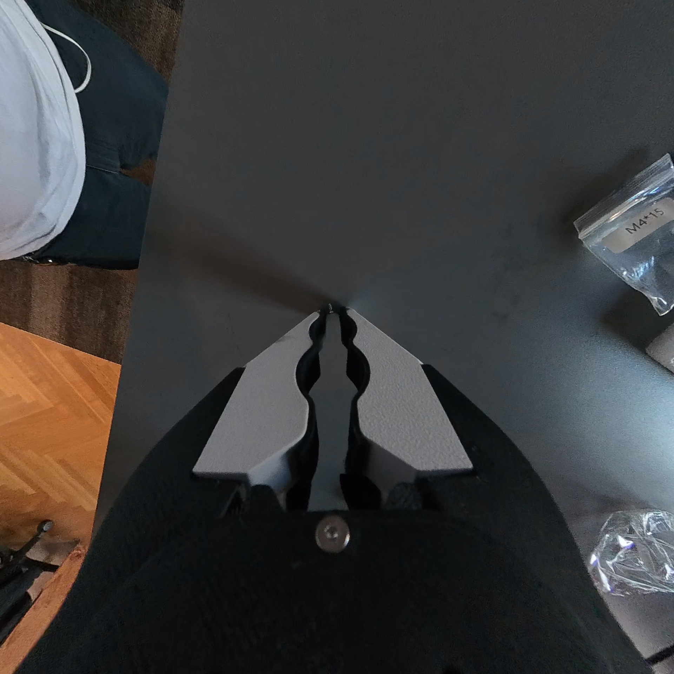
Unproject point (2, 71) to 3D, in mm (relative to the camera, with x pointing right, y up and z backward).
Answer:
(-281, 223, -238)

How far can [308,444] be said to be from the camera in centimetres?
7.5

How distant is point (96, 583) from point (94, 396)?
203.3 cm

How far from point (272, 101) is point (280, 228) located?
0.160 ft

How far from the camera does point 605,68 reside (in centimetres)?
11.2

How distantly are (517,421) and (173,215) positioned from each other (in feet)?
0.75

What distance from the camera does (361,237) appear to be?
13.9cm

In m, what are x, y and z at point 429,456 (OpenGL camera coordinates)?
(0.022, -0.028, -0.067)

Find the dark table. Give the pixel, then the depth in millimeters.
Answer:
(401, 146), 123 millimeters

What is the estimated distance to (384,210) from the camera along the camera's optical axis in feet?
0.44

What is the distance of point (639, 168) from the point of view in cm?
12.6

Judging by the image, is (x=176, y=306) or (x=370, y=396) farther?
(x=176, y=306)

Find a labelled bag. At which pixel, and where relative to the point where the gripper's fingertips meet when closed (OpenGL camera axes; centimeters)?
(634,248), offset (14.0, 2.8, 2.2)

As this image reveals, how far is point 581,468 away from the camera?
199mm

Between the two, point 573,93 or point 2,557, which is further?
point 2,557

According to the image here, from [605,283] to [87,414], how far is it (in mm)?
2214

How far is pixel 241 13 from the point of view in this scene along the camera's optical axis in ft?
0.35

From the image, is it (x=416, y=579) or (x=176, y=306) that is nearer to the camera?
(x=416, y=579)

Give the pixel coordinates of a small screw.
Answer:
(330,305)

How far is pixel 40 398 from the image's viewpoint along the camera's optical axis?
62.37 inches
